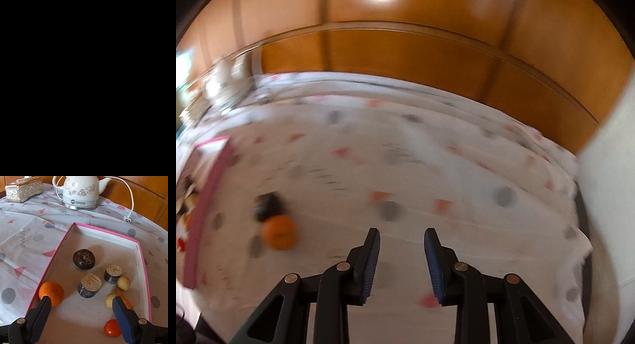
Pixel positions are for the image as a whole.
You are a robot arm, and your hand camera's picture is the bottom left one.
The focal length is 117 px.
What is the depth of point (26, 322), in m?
0.07
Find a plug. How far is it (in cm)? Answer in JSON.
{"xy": [127, 218], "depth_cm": 38.8}
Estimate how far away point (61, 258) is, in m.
0.24
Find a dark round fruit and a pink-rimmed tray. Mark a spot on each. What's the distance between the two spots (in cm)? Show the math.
Dark round fruit: pixel (84, 259), depth ≈ 21.5 cm
Pink-rimmed tray: pixel (53, 260), depth ≈ 20.8 cm
Gap in the image plane ≈ 5.6 cm
Depth gap = 21.5 - 20.8 = 0.7 cm
Total distance = √(gap in the image plane² + depth gap²) = √(5.6² + 0.7²) = 5.6 cm
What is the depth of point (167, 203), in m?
0.35
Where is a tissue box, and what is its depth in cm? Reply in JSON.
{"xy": [23, 189], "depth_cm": 38.1}
